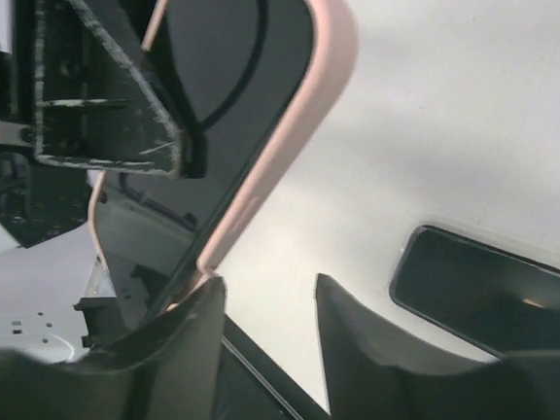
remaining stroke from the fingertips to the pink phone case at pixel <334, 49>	0.006 metres
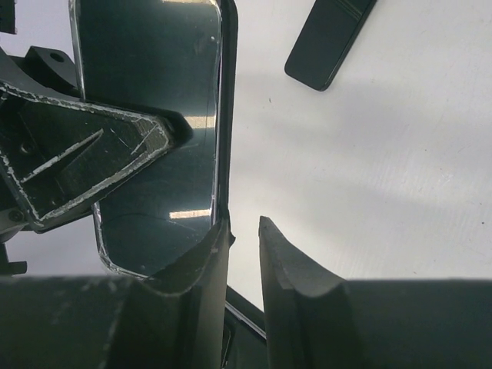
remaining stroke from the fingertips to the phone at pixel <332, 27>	0.267 metres
